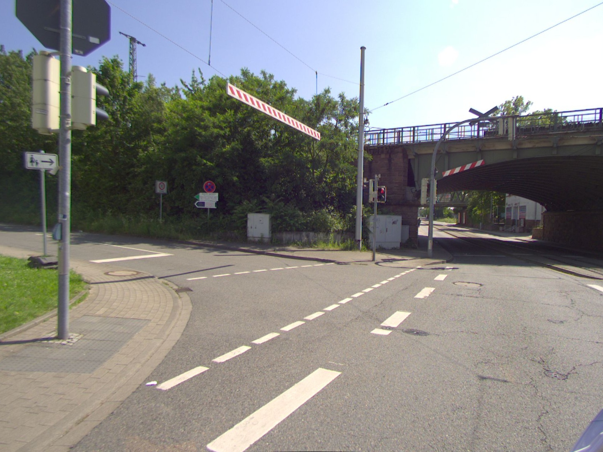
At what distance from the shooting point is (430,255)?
16679mm

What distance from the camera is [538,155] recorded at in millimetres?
18394

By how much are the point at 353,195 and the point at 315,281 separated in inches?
567

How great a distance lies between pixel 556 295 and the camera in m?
7.85

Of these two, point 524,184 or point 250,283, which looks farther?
point 524,184

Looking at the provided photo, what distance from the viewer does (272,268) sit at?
1114cm

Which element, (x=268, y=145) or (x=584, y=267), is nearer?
(x=584, y=267)

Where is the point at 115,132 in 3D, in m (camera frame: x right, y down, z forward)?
(-11.22, -5.43, 23.00)

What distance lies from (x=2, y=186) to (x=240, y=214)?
26.4 metres

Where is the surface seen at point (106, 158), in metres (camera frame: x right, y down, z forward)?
(-11.79, -3.91, 23.03)

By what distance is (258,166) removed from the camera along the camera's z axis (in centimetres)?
2060

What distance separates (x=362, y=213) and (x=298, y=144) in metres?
4.92

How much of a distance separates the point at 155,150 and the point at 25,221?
454 inches

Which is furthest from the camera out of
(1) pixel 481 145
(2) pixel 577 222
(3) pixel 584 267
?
(2) pixel 577 222

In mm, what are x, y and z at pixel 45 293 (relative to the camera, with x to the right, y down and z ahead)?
(-3907, 995, 5892)

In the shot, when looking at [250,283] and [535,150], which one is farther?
[535,150]

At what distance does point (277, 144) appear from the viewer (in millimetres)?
21023

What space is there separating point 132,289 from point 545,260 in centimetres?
1522

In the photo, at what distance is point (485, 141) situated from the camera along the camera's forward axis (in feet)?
62.8

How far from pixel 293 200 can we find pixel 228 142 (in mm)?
4661

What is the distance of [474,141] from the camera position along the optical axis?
19448 millimetres

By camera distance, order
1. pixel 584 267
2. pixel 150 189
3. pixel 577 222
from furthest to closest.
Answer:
1. pixel 577 222
2. pixel 150 189
3. pixel 584 267

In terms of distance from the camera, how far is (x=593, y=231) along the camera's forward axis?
89.8 feet
